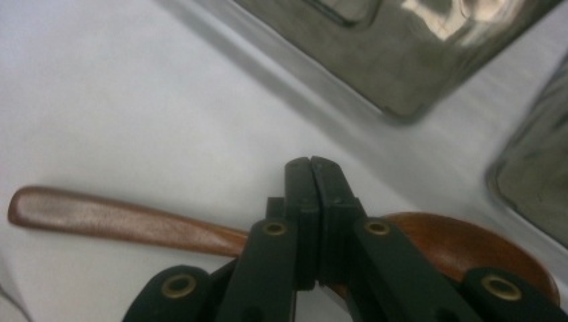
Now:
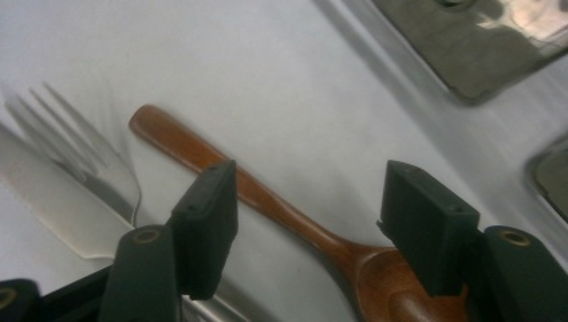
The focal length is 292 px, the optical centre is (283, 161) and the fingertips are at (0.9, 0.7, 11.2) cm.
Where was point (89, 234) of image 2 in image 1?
out of view
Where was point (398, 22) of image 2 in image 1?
[308, 48]
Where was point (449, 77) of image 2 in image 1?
[378, 97]
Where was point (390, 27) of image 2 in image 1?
[302, 54]
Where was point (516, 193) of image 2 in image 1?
[482, 210]
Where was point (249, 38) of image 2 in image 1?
[143, 101]
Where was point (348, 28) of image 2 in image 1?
[256, 66]
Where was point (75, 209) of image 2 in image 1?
out of view
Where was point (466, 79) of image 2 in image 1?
[397, 96]
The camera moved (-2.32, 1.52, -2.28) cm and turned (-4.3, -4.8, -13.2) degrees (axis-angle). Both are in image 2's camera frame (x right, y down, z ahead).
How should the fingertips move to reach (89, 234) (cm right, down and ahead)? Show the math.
Same point in image 1: out of view, so can't triangulate
Depth by eye ≈ 11.8 cm
Right of the camera = (x − centre x) × depth / focal length = (89 − 283) × 11.8 / 292 = -7.8 cm
Down from the camera = (y − centre y) × depth / focal length = (234 − 161) × 11.8 / 292 = 3.0 cm
Offset = (right, down, depth) − fingertips = (-7.8, 3.0, 11.8) − (0.9, 0.7, 11.2) = (-8.7, 2.3, 0.6) cm
Between the fingers? no
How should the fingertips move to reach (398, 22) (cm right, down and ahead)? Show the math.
Same point in image 1: (308, 48)
Lens distortion: small
Without the rotation = (308, 48) rotated by (4.3, 4.8, 13.2) degrees = (363, 32)
Parallax in x = 363 − 398 = -35 px
Pixels from centre = 363 − 283 = 80 px
Depth = (focal length × move right − pixels from centre × move ahead) / parallax = (292 × (-2.32) − 80 × (-2.28)) / (-35) = (-677.44 − (-182.4)) / (-35) = -495.04 / (-35) = 14.1 cm
Right of the camera = (x − centre x) × depth / focal length = (398 − 283) × 14.1 / 292 = 5.6 cm
Down from the camera = (y − centre y) × depth / focal length = (22 − 161) × 14.1 / 292 = -6.7 cm
Offset = (right, down, depth) − fingertips = (5.6, -6.7, 14.1) − (0.9, 0.7, 11.2) = (4.7, -7.4, 2.9) cm
Between the fingers? no
